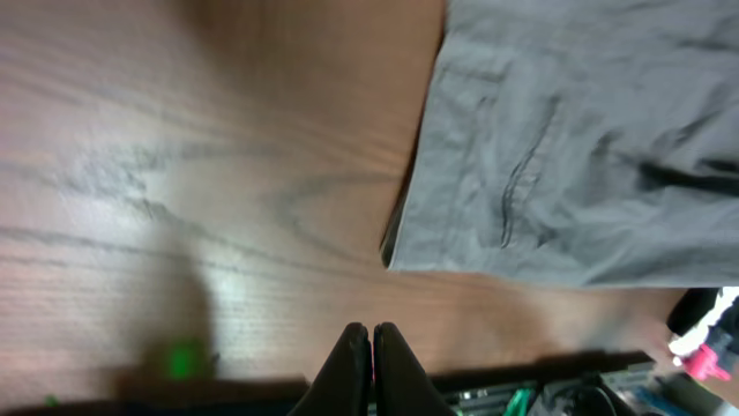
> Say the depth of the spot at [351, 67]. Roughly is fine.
Roughly 22 centimeters.
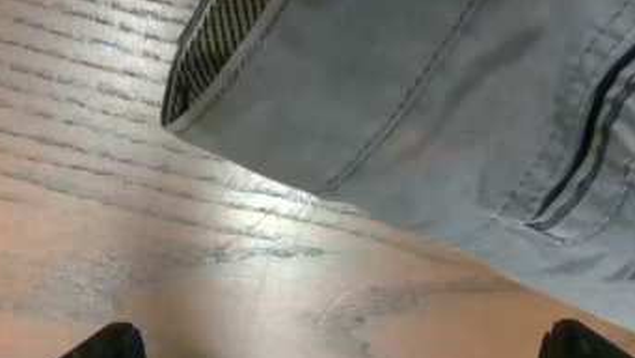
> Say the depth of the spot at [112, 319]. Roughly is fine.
Roughly 21 centimeters.
